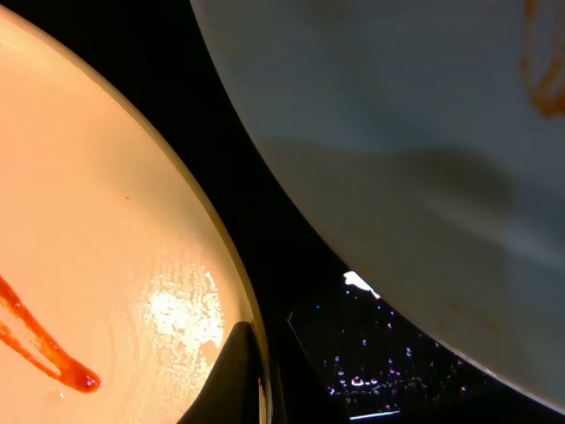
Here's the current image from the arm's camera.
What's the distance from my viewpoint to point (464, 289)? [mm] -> Approximately 70 mm.
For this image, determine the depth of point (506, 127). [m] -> Approximately 0.065 m.
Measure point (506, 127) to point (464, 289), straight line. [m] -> Approximately 0.028 m.
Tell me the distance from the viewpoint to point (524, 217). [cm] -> Approximately 7.1 cm.
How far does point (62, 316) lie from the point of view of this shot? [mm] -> Approximately 103 mm.
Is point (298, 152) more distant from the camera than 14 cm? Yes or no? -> No.
